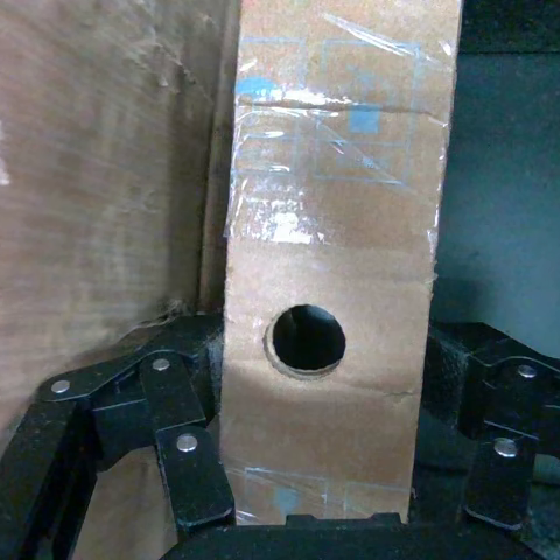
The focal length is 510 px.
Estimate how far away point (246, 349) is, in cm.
13.3
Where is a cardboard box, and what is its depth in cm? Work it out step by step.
Position in the image: (347, 63)
Endpoints: (229, 251), (432, 267)
Span in the image = √((432 - 229)² + (267 - 251)²) = 204 px
Actual span ≈ 5.1 cm
Distance = focal length · actual span / span in the image = 510 · 5.1 / 204 = 12.8 cm
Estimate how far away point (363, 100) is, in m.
0.123
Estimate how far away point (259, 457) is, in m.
0.135
